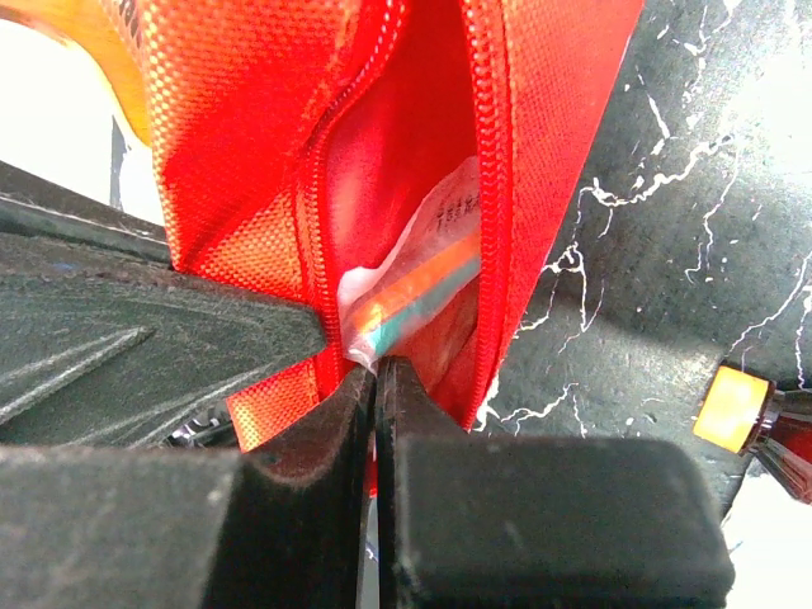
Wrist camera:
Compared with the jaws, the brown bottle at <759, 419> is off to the right.
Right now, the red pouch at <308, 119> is 86 millimetres from the gripper tips.
